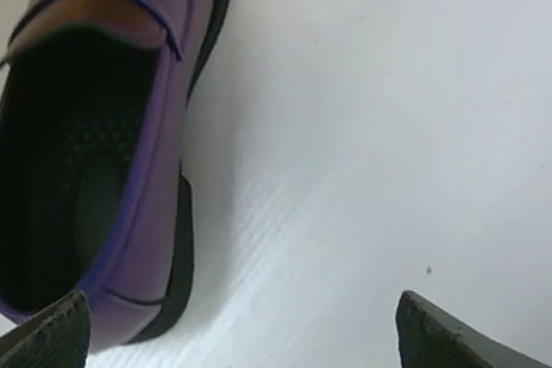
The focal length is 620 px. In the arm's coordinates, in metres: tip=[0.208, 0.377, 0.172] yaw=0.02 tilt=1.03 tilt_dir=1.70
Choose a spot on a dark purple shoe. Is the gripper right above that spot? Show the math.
Dark purple shoe: at (85, 193)
Spot straight below the gripper: (298, 313)
Offset right in the image ~ -0.100 m
Offset up in the image ~ 0.058 m
Image right, in the arm's axes = (cos(yaw), sin(yaw)) = (cos(0.02), sin(0.02)) = (1.000, 0.020)
Image up, in the arm's axes = (-sin(yaw), cos(yaw)) = (-0.020, 1.000)
Move = offset right * image right + offset up * image up = -0.100 * (1.000, 0.020) + 0.058 * (-0.020, 1.000) = (-0.101, 0.056) m
Goal = tip + move = (0.208, 0.377) + (-0.101, 0.056) = (0.107, 0.433) m
Distance to move = sqrt((-0.101)**2 + 0.056**2) = 0.115 m
Lined up (within 0.02 m)? 0.115 >= 0.02, so no
